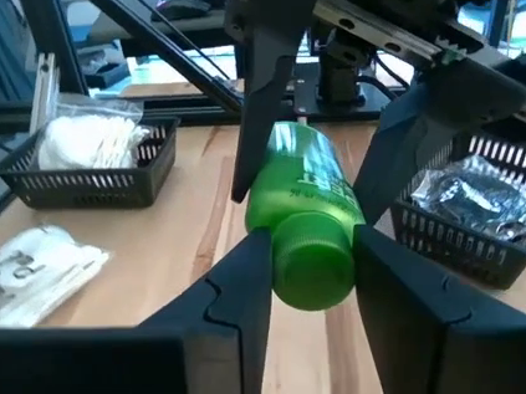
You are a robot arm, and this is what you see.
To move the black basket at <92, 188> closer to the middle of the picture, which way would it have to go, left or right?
right
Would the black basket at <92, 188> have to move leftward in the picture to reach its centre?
no
